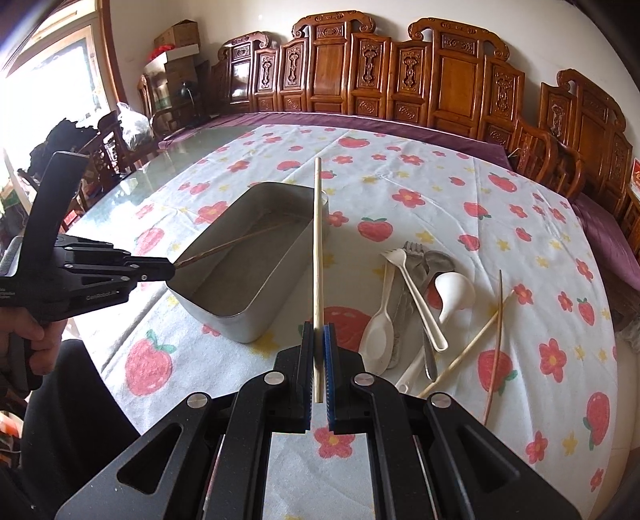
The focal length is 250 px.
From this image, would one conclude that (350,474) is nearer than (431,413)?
No

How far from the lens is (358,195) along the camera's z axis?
0.392 meters

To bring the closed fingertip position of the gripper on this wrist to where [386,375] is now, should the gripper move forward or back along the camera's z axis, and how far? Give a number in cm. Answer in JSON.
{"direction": "forward", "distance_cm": 7.7}

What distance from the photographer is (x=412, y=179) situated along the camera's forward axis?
1.397 ft

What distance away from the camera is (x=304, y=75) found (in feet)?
3.705

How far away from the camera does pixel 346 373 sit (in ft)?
0.281

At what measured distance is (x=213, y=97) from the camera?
1.488 m

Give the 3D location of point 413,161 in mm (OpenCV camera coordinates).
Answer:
(208, -238, 477)

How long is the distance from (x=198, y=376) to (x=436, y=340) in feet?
0.793

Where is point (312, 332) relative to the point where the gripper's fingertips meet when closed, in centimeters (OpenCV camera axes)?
(-0.4, -0.7, -1.5)

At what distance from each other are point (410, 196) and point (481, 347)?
272 mm

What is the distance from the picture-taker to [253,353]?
230mm

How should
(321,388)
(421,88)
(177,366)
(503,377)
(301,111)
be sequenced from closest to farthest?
(321,388), (503,377), (177,366), (421,88), (301,111)

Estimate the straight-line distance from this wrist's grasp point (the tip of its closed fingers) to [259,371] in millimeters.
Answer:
121

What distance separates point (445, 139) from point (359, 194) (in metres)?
0.812

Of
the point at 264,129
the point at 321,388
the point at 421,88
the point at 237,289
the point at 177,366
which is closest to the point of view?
the point at 321,388

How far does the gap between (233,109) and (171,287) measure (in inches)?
70.66

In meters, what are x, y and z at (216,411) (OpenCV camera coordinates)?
(-0.034, 0.047, 0.067)

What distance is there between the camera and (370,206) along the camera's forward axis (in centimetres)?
37.1

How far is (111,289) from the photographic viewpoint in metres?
0.122

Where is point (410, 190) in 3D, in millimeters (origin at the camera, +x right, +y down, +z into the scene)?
(163, -141, 399)

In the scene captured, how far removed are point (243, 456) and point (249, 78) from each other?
191.1 cm

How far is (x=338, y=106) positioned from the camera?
1.160 metres

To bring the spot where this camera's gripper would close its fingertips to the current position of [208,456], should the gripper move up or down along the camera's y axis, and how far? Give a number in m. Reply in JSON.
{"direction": "down", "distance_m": 0.019}

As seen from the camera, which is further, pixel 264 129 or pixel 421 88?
pixel 421 88

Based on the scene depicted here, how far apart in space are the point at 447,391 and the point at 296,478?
0.507 feet

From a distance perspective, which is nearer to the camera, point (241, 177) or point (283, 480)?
point (283, 480)
